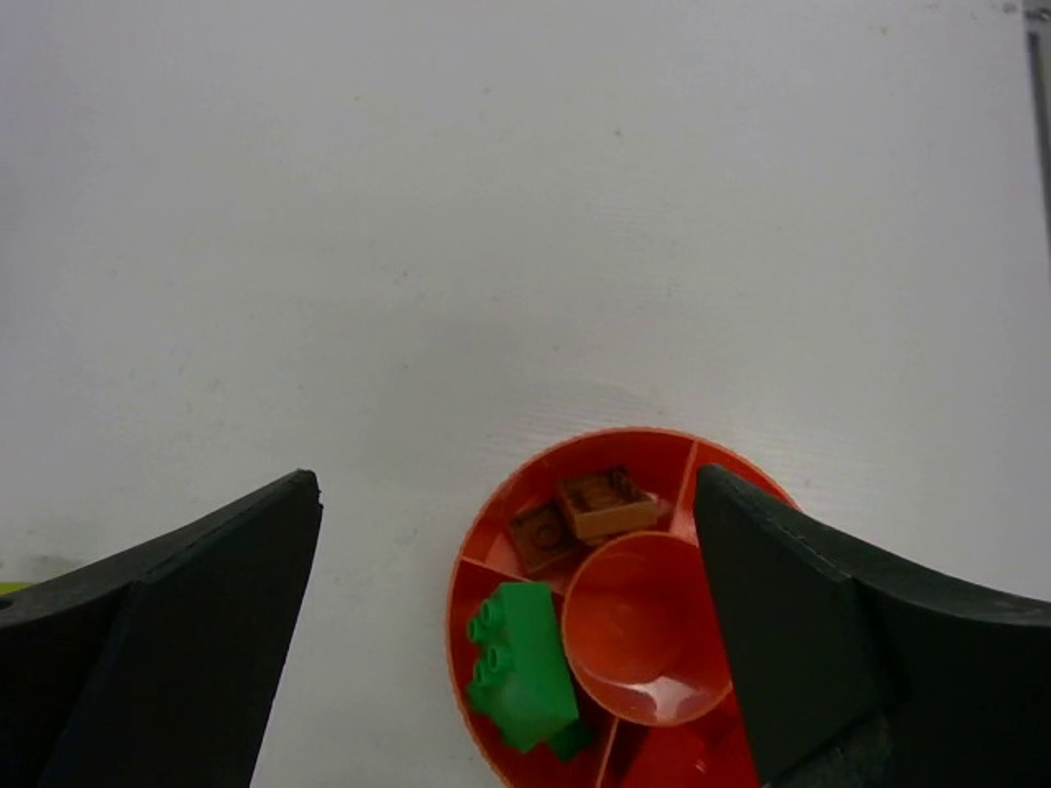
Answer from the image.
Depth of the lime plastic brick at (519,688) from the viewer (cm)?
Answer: Approx. 21 cm.
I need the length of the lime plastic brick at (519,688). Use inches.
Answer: Approx. 2 in.
